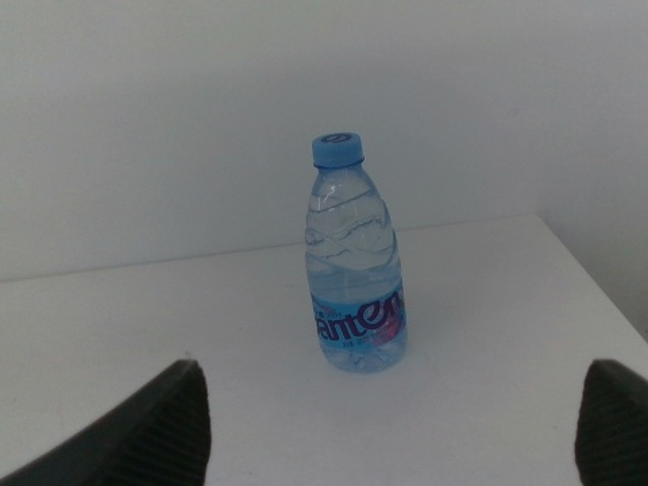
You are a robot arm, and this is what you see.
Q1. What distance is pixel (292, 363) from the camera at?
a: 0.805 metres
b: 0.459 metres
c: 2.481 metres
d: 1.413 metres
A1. b

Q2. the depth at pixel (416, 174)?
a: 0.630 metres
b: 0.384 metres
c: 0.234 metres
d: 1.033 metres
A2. a

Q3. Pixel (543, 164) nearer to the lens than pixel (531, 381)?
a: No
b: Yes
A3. a

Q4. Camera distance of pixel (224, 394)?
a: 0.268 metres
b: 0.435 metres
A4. b

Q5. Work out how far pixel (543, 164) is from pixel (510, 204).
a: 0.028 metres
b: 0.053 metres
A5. b

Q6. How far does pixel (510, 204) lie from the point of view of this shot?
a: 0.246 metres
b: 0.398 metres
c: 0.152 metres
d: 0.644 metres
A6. d

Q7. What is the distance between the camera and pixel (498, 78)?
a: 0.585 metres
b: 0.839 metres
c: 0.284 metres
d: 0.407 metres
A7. a

